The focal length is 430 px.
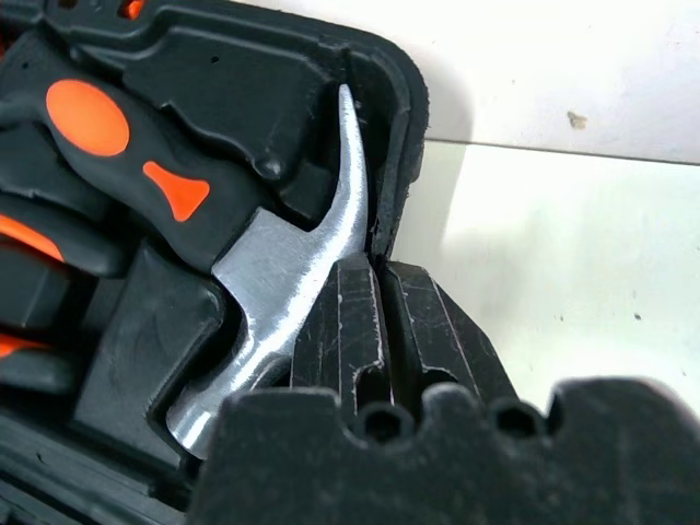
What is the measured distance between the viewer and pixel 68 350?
0.455 ft

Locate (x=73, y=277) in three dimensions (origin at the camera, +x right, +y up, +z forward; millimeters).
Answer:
(-87, -5, 138)

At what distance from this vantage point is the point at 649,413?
0.048 metres

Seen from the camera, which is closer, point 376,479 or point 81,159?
point 376,479

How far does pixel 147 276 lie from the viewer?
0.388 ft

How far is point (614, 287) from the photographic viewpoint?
13.2 cm

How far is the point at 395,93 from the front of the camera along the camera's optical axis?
11.8 cm

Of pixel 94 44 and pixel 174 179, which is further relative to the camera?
pixel 94 44

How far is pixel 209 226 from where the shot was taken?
0.375 ft

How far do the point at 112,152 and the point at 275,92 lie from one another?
5.2 centimetres

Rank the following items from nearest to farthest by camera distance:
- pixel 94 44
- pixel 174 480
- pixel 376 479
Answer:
pixel 376 479 → pixel 174 480 → pixel 94 44

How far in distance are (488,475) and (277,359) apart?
71 mm

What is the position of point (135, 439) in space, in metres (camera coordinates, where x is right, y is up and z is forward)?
(-0.055, -0.047, 0.112)

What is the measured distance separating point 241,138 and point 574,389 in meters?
0.104

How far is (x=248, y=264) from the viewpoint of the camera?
11.2cm

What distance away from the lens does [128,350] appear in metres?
0.115

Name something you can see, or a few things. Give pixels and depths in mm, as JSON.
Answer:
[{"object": "hammer", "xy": [294, 263], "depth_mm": 110}]

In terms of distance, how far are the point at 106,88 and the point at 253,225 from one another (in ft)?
0.239
